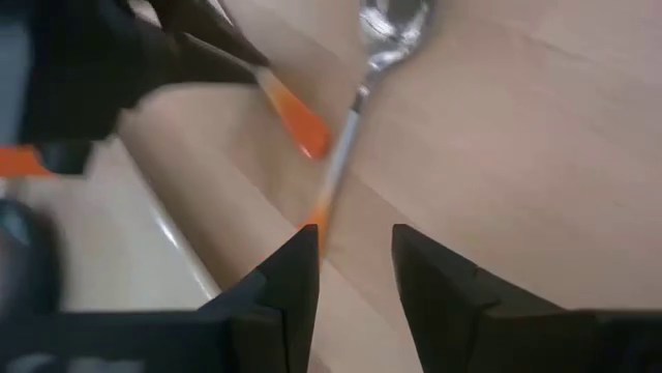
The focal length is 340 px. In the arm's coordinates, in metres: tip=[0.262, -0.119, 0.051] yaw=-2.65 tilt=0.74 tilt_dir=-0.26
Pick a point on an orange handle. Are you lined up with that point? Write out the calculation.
Orange handle: pixel (19, 159)
Where the gripper would land if lowered straight down: (421, 236)
Error right in the picture ≈ -0.342 m
Error up in the picture ≈ 0.062 m
Picture right, in the arm's axes = (cos(yaw), sin(yaw)) = (cos(-2.65), sin(-2.65)) = (-0.882, -0.472)
Picture up, in the arm's axes = (-sin(yaw), cos(yaw)) = (0.472, -0.882)
Move = error right * picture right + error up * picture up = -0.342 * (-0.882, -0.472) + 0.062 * (0.472, -0.882) = (0.331, 0.107) m
New position = tip + move = (0.262, -0.119) + (0.331, 0.107) = (0.593, -0.012) m
Distance to move = sqrt(0.331^2 + 0.107^2) = 0.348 m
Lined up (within 0.02 m)? 0.348 >= 0.02, so no
